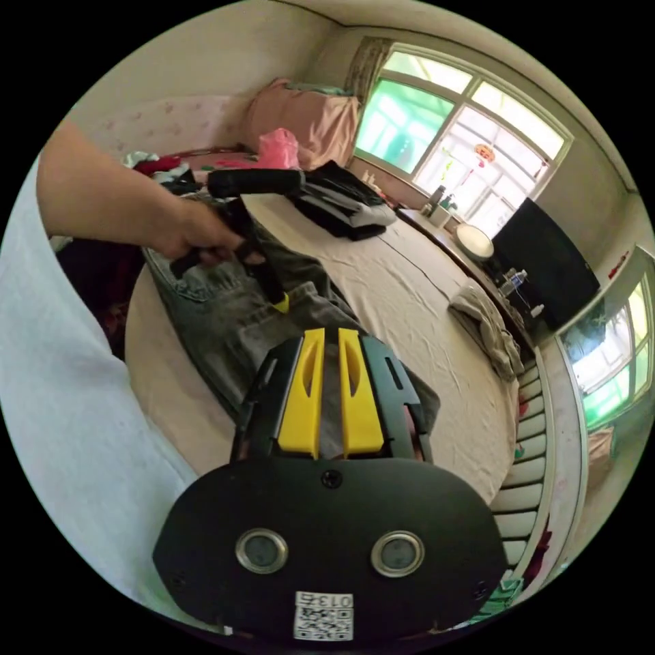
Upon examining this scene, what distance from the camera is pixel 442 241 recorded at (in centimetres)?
102.2

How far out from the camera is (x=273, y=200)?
577 mm

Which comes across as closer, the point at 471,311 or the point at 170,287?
the point at 170,287

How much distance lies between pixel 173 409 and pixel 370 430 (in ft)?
0.89

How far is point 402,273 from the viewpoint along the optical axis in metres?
0.60

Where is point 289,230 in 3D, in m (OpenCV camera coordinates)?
(-0.112, -0.291, 0.500)

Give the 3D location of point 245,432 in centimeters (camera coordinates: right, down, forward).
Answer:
(-3.1, 3.7, 6.1)

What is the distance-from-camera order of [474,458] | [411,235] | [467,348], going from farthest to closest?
1. [411,235]
2. [467,348]
3. [474,458]

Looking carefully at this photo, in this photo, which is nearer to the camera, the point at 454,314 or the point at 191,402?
the point at 191,402

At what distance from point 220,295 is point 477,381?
0.68 meters

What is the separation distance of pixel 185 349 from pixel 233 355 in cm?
8.2

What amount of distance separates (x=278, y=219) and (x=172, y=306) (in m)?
0.42

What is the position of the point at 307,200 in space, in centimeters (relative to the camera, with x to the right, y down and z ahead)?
(-7.3, -45.8, 57.1)

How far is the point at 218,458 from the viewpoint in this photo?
0.19 m

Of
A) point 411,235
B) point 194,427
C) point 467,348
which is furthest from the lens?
point 411,235

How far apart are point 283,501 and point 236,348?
0.821 ft

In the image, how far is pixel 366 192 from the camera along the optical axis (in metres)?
0.61

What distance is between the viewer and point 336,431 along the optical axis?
0.767ft

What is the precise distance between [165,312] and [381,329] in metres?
0.43

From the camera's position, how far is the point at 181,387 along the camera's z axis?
21.5 centimetres

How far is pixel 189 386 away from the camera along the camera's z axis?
22.0 centimetres

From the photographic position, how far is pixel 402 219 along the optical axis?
103.0 cm

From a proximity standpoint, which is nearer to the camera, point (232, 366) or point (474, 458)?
point (232, 366)
